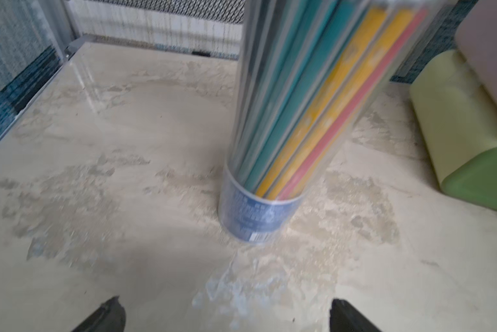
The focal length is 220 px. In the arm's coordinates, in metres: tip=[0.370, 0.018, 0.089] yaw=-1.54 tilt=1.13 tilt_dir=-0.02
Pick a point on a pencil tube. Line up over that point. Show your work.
Pencil tube: at (300, 178)
Where the gripper would land: (219, 331)
Gap right in the picture ≈ 0.039 m
Gap up in the picture ≈ 0.060 m
Picture right, in the arm's axes = (cos(yaw), sin(yaw)) = (cos(-1.54), sin(-1.54)) = (0.031, -1.000)
Picture up, in the arm's axes = (-sin(yaw), cos(yaw)) = (1.000, 0.031)
Move = gap right × picture right + gap up × picture up = 0.039 × (0.031, -1.000) + 0.060 × (1.000, 0.031) = (0.061, -0.037) m
New position = tip + move = (0.370, 0.018) + (0.061, -0.037) = (0.431, -0.019) m
Length of the move = √(0.061² + (-0.037)²) = 0.071 m
Lined up to begin with (within 0.02 m)? 0.071 ≥ 0.02, so no
